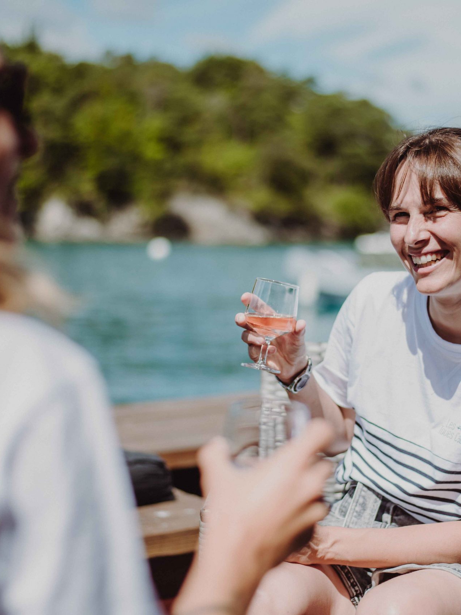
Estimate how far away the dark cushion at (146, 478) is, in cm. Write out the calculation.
Opposite edges: (142, 451), (155, 503)
Physical size ~ 20.2 cm
Size in the image = sqrt((155 - 142)**2 + (503 - 451)**2) = 54 px
Focal length ~ 690 px
Distance from the camera = focal length * physical size / size in the image = 690 * 20.2 / 54 = 258.1 cm
